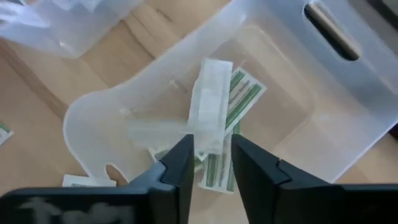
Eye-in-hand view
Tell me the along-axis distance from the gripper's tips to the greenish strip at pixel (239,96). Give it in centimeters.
The greenish strip at pixel (239,96): 8.5 cm.
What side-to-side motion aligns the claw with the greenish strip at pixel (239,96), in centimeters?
2.8 cm to the right to line up with the greenish strip at pixel (239,96).
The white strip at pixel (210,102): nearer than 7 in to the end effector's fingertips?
yes
